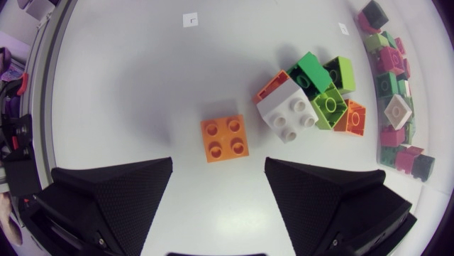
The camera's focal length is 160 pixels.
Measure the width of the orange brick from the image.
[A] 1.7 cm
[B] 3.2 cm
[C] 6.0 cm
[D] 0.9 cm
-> B
